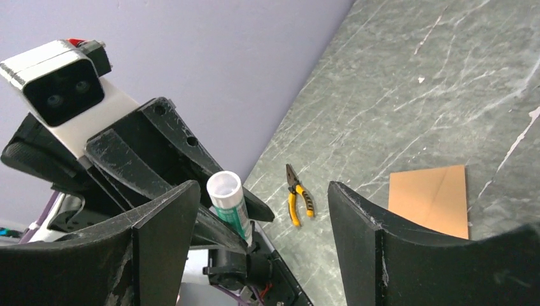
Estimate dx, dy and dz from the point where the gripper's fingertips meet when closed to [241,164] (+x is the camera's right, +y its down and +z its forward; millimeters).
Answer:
(-91, 19, 650)

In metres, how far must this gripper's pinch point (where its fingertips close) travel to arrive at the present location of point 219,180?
0.033

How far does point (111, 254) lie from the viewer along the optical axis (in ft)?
0.227

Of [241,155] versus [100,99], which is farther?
[241,155]

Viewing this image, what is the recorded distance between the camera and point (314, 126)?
0.663 m

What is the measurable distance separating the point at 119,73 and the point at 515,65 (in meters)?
0.703

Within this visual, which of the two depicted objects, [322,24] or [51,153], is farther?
[322,24]

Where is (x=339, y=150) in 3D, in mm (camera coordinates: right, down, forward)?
(133, -3, 573)

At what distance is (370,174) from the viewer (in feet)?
1.621

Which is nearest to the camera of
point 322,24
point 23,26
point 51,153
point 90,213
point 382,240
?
point 382,240

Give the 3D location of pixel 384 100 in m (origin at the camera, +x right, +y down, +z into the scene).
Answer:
(0.212, -0.099, 0.533)

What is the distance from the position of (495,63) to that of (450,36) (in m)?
0.106

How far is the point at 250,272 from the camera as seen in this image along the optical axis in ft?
1.726

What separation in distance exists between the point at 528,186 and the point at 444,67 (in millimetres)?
232

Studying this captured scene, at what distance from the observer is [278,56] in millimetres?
731

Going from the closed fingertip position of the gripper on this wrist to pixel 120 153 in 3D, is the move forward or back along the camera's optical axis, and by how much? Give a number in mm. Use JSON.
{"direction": "forward", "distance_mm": 33}

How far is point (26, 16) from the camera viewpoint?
49.8 centimetres

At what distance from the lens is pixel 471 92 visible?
0.416 m

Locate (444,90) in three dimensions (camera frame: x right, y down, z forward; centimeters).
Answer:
(27.7, -10.0, 44.9)

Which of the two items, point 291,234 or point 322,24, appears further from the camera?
point 322,24

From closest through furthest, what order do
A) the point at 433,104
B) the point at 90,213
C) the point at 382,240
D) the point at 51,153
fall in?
the point at 382,240
the point at 51,153
the point at 90,213
the point at 433,104

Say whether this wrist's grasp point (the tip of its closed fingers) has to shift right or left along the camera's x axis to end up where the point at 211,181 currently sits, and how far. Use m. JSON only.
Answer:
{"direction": "left", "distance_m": 0.033}

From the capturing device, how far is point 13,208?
0.618m

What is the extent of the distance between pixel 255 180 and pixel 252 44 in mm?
354

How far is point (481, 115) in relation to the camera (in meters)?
0.393

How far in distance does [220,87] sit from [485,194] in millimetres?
575

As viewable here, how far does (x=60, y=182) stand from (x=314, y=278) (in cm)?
41.6
